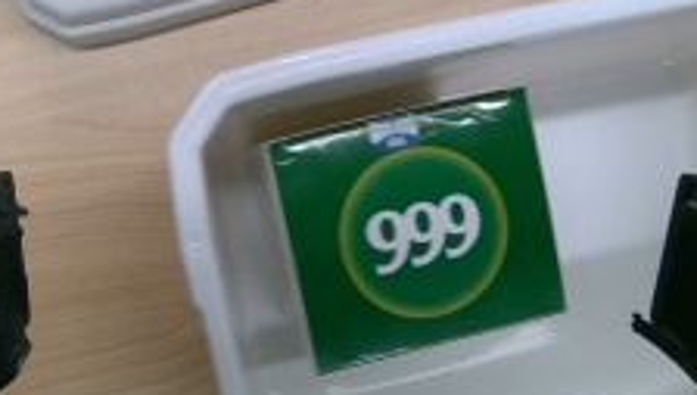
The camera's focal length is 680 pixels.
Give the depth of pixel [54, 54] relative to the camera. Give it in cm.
Depth: 26.5 centimeters.
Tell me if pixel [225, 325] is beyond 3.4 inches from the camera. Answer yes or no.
Yes
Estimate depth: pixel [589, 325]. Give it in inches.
That's 12.6 inches.
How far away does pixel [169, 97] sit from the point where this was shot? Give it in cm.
The camera is 27.6 centimeters from pixel [169, 97].
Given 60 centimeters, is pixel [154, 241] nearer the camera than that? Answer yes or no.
Yes
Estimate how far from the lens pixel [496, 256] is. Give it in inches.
Pixel [496, 256] sits about 8.8 inches away.
